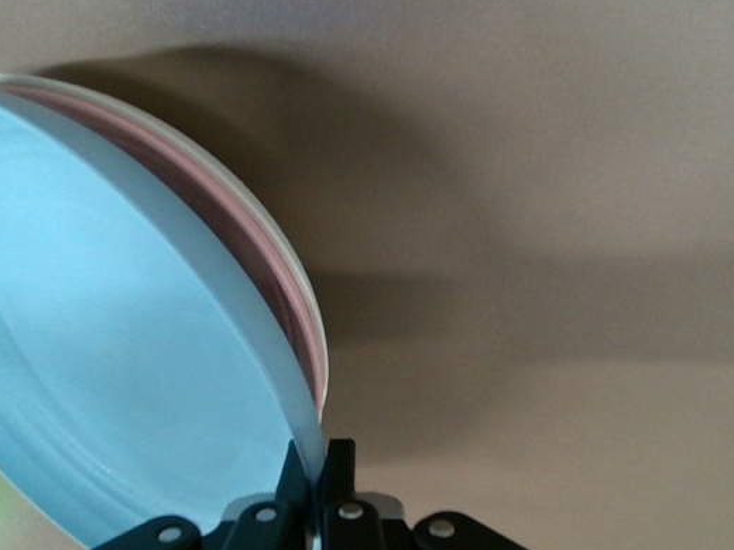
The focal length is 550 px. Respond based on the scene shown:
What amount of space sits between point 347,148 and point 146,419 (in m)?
0.13

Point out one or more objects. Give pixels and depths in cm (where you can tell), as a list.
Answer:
- beige plate [302,295]: 17.1 cm
- pink plate [274,295]
- light blue plate [89,336]: 20.3 cm

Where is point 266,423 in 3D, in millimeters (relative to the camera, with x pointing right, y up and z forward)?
(-35, -51, 188)

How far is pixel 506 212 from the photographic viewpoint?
186mm

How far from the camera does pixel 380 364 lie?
239mm

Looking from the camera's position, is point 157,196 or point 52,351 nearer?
point 157,196

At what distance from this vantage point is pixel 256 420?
0.622 ft

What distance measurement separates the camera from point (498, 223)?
0.621ft

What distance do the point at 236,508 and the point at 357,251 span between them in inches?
4.17

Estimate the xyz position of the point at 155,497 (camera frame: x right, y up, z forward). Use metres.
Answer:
(-0.088, -0.092, 0.225)

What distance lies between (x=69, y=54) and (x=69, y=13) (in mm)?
14

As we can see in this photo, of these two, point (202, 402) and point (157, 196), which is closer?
point (157, 196)

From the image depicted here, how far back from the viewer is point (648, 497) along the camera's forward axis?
24.3 cm

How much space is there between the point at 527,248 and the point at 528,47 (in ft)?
0.22

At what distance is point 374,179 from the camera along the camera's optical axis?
0.628 feet

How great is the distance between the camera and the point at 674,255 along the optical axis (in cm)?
18.0

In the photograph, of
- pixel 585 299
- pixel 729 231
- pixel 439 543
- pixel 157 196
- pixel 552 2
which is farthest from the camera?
pixel 585 299

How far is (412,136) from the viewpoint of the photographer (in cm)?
17.9
